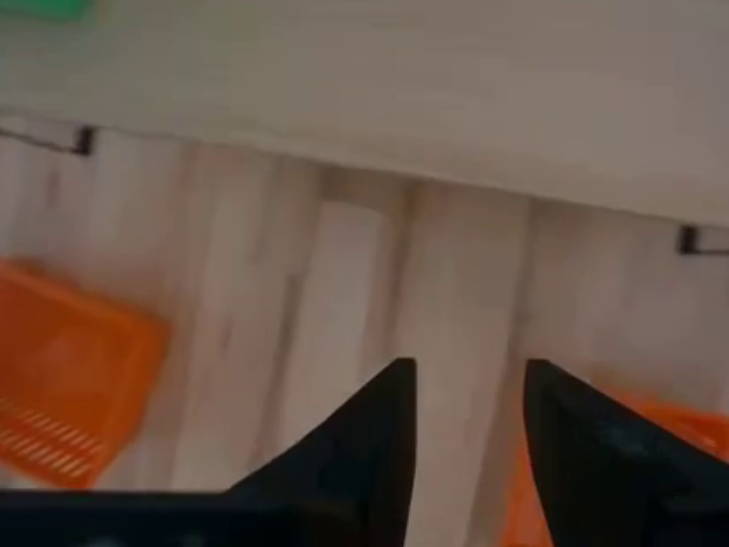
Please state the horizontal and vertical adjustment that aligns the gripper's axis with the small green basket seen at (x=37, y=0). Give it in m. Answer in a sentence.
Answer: Translate 0.150 meters to the left and 0.086 meters up.
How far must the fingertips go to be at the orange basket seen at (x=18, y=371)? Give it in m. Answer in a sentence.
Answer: The gap is 0.380 meters.
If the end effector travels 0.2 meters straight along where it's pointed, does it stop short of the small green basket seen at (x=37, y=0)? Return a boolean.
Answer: False
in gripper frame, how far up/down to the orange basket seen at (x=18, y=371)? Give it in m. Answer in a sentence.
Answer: The TCP, moving up or down in the tool frame to center on the orange basket seen at (x=18, y=371), needs to go 0.118 meters down.
